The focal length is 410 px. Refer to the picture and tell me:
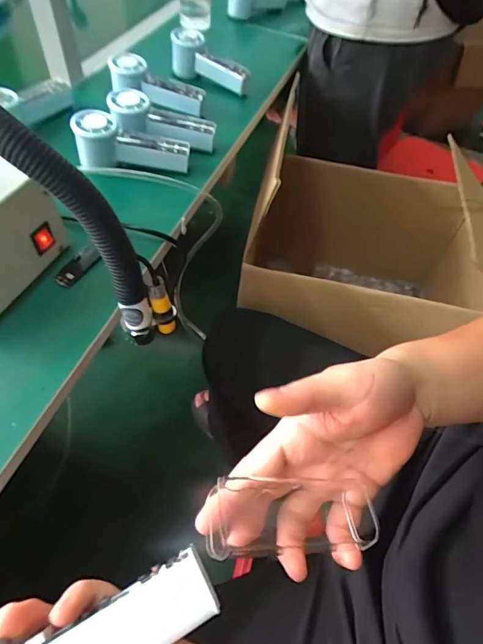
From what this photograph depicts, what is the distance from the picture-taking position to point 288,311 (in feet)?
2.419

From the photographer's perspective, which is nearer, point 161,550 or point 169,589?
point 169,589

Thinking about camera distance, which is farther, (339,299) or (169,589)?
(339,299)

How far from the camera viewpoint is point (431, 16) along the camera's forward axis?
27.85 inches

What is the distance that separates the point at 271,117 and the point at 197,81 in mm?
1479

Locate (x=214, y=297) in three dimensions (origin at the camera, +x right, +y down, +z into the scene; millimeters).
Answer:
(-91, -83, 1397)

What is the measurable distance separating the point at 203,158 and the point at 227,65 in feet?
0.702

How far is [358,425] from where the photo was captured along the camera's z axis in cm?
26.2

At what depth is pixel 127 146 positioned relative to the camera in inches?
21.38

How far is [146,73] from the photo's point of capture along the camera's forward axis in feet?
2.097

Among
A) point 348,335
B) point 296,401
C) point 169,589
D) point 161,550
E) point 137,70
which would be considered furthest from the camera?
point 161,550

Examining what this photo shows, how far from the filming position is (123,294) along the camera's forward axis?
37.8 centimetres

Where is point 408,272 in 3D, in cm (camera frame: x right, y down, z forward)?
(45.1, -13.4, 109.9)

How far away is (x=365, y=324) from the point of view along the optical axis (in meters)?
0.729

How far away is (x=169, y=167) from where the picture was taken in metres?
0.569

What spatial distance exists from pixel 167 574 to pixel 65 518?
2.689 feet

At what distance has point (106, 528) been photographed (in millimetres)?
918

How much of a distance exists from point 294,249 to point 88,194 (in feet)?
2.669

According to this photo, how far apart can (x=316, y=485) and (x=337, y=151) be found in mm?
1189

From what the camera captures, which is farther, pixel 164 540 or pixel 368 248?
pixel 368 248

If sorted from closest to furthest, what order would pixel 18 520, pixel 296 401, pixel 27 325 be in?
pixel 296 401 < pixel 27 325 < pixel 18 520

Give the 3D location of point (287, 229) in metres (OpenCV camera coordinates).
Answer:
(0.112, -0.227, 0.998)

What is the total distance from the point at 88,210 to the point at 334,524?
0.973 ft
